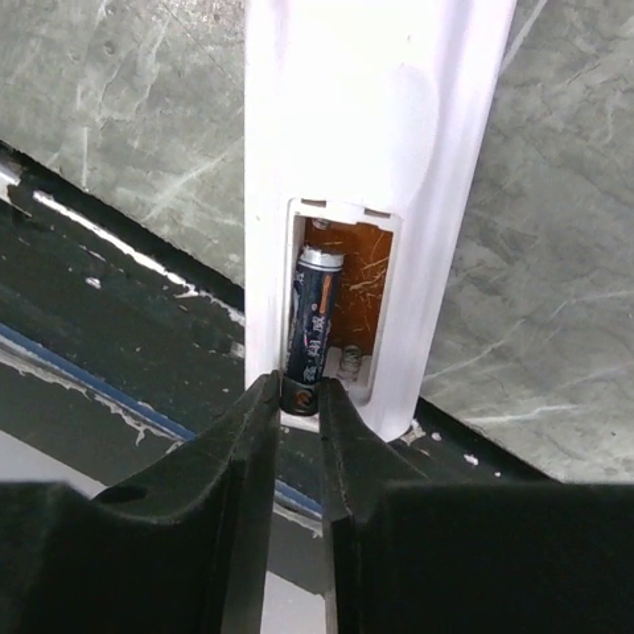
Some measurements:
**Under 3 inches from my fingertips to the dark battery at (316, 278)? Return a boolean.**
True

